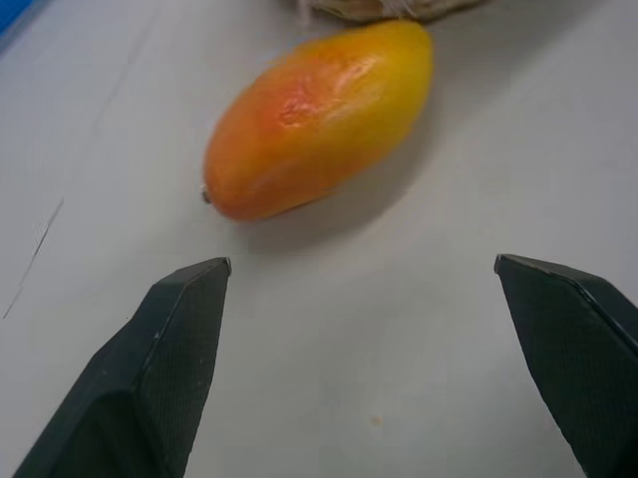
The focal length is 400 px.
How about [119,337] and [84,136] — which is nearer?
[119,337]

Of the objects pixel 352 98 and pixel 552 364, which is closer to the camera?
pixel 552 364

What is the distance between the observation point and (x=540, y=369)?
0.081m

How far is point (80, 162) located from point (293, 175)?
226 mm

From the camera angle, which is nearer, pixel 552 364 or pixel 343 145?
pixel 552 364

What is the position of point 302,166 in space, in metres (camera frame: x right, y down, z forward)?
(-0.006, -0.027, 0.146)

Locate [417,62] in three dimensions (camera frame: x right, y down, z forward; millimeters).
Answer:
(38, -68, 149)

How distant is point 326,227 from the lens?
180mm

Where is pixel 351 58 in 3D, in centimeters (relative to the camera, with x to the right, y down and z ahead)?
(1.2, -6.7, 14.3)

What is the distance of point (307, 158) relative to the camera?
0.473ft

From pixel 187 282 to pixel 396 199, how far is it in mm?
120

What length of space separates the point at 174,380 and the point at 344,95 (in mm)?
110

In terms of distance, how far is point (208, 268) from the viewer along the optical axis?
0.286 feet

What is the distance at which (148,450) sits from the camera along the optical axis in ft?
0.198

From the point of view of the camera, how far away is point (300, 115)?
141 mm

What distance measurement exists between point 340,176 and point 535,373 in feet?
0.316

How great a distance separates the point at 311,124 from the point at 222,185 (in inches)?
1.81

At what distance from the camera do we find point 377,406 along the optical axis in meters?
0.149

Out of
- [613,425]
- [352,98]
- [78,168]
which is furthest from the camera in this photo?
[78,168]

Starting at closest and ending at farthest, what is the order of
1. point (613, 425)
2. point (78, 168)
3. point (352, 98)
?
point (613, 425), point (352, 98), point (78, 168)

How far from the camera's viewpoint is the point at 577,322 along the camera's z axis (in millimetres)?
69

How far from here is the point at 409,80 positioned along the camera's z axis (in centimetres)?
14.6

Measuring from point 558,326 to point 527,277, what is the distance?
0.015m
